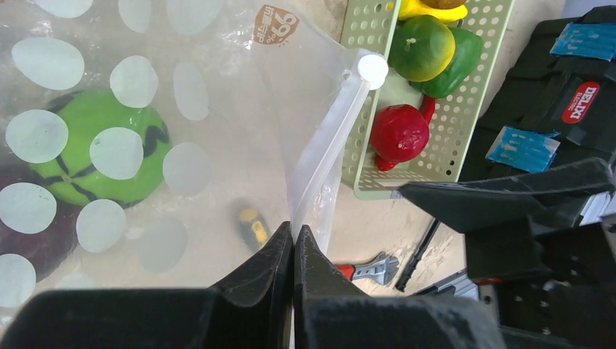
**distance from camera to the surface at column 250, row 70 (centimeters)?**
31 centimeters

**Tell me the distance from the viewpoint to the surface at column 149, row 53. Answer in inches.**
10 inches

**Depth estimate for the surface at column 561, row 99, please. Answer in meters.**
0.50 meters

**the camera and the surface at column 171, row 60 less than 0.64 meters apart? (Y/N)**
Y

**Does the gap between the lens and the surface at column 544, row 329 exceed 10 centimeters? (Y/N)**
Y

